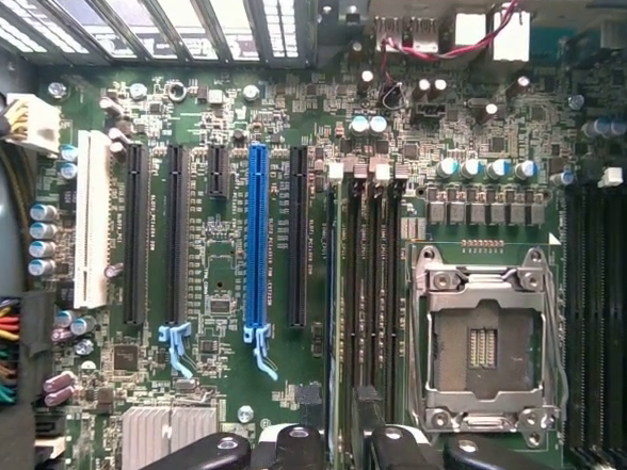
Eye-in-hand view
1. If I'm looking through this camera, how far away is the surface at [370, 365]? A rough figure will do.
Roughly 213 mm
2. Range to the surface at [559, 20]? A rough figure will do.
Roughly 201 mm
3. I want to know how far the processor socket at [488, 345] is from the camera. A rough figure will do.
Roughly 215 mm
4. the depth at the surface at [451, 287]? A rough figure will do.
Roughly 213 mm
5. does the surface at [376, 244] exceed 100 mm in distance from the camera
Yep
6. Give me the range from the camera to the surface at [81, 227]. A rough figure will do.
Roughly 203 mm
